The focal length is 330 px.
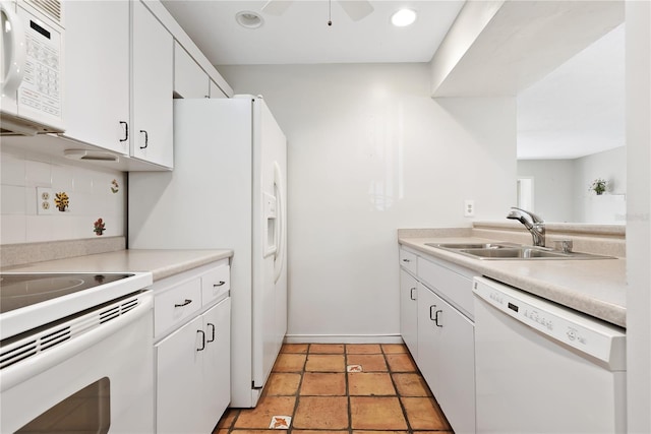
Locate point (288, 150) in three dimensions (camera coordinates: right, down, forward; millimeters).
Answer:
(-311, -554, 2805)

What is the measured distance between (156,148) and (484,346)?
166 cm

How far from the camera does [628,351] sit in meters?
0.57

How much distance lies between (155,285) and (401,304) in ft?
6.75

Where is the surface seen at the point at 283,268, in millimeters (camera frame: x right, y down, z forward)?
(-316, 388, 2508)

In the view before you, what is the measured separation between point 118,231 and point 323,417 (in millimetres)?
1489

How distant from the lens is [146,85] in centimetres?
157

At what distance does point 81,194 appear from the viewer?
161 centimetres

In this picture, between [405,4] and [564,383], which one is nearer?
[564,383]

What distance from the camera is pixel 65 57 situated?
1096 mm

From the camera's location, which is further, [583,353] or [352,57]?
[352,57]

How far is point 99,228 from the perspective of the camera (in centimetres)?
170

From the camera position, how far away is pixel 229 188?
71.6 inches

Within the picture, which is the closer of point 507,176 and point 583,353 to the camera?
point 583,353

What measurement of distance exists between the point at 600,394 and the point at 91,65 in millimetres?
1738

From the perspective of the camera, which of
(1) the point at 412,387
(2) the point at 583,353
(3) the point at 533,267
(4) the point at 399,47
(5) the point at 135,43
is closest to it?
(2) the point at 583,353

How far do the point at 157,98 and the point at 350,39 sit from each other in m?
1.45

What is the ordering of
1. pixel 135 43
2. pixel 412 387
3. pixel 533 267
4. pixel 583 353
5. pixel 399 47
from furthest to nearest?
pixel 399 47 → pixel 412 387 → pixel 135 43 → pixel 533 267 → pixel 583 353

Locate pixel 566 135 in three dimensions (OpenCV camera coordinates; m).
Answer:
(3.85, -1.30, 5.36)

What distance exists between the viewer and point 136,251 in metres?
1.74

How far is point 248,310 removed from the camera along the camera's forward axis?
1.81 meters

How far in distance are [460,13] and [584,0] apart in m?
0.75

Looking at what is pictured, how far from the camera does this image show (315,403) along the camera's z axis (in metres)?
1.88
